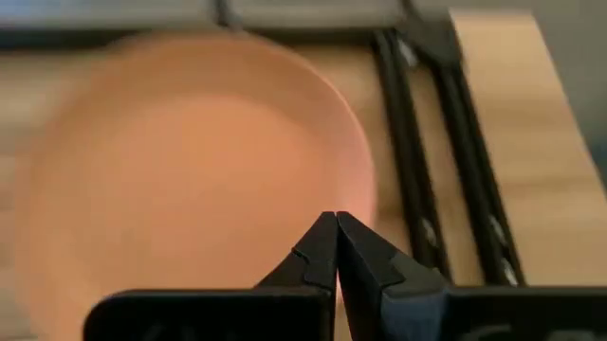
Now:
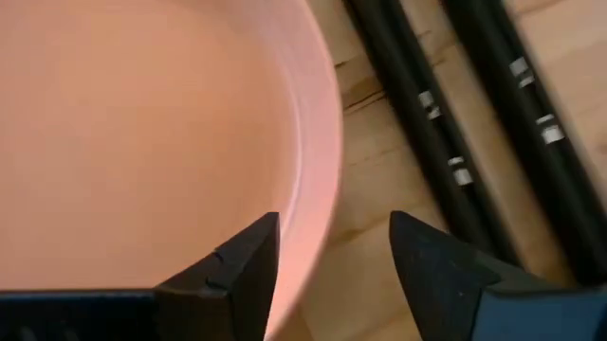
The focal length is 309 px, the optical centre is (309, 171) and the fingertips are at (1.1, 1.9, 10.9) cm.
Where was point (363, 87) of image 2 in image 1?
[391, 211]
